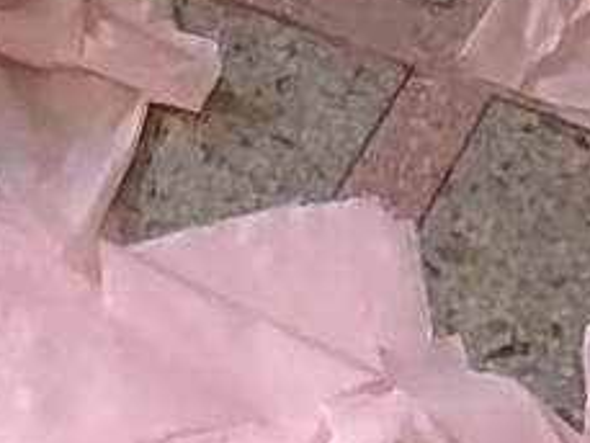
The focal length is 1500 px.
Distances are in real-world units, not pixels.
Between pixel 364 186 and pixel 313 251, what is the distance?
67 millimetres

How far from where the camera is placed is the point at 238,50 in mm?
1164

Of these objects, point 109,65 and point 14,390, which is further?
point 109,65

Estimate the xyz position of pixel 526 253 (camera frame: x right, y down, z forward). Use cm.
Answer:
(16.3, 2.3, 105.6)

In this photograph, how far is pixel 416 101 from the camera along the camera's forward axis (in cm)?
113.5

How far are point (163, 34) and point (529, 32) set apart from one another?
281 millimetres

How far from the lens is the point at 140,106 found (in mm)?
1119

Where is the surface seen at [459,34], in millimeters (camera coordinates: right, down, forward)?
(128, -145, 1162)

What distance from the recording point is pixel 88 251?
105.9 cm

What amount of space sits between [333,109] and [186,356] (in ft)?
0.79

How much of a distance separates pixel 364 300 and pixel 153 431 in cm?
17.5

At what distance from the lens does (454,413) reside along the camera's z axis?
938 millimetres

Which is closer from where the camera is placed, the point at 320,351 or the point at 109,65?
the point at 320,351

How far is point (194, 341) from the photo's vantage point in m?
1.01

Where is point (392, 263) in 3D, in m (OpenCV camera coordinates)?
(0.069, 0.030, 1.055)

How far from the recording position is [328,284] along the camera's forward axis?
1045 millimetres

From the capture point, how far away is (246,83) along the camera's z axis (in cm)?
114.7

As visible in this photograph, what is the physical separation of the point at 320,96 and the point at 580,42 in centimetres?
20.7

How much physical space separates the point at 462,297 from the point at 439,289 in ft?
0.06

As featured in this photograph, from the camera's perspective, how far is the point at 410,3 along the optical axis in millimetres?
1195
